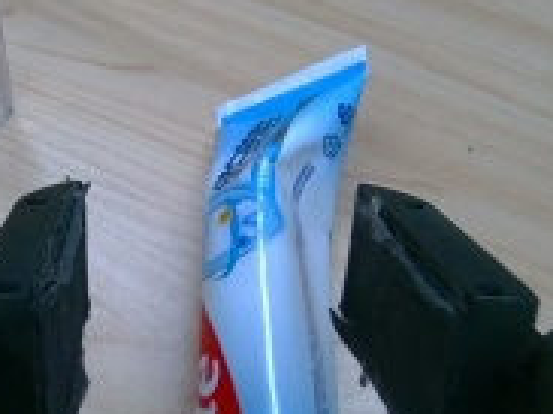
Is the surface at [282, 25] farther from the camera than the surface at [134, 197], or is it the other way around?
surface at [282, 25]
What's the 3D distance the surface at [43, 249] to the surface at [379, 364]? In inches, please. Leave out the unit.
1.9
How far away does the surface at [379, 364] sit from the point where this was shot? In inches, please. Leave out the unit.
3.7
